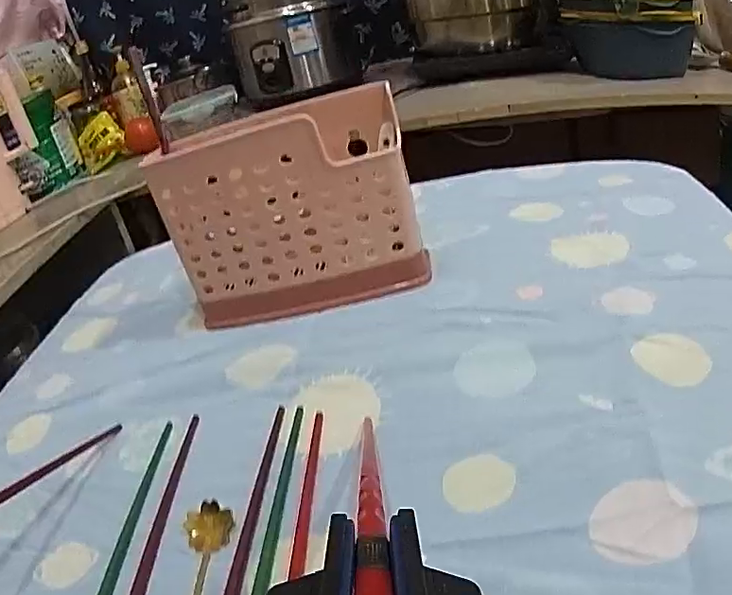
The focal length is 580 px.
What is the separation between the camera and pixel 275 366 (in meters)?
0.389

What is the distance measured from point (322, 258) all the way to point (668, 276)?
247mm

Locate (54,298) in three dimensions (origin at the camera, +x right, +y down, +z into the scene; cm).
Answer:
(-46.7, -1.3, 79.5)

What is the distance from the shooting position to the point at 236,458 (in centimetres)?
31.9

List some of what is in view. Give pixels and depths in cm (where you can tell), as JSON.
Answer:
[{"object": "table", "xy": [700, 510], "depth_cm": 21.1}, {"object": "rice cooker", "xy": [290, 36], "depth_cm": 102.3}, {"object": "bright red chopstick", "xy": [370, 510]}, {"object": "pink perforated basket", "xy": [285, 225], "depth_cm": 41.6}]

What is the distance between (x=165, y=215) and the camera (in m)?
0.423

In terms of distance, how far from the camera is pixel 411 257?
0.433m

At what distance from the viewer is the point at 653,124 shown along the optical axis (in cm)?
85.3

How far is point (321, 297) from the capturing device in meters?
0.444

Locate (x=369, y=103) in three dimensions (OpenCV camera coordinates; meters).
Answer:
(0.002, -0.148, 0.429)

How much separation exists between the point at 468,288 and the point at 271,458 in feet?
0.619

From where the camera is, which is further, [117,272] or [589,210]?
[117,272]

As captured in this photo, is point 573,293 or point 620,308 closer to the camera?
point 620,308

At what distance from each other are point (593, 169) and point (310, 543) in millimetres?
491

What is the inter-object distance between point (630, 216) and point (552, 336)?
0.193 metres

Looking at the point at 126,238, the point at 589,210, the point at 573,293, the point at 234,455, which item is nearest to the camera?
the point at 234,455

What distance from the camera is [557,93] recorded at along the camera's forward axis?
80.1 cm

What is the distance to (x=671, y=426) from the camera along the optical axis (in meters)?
0.256
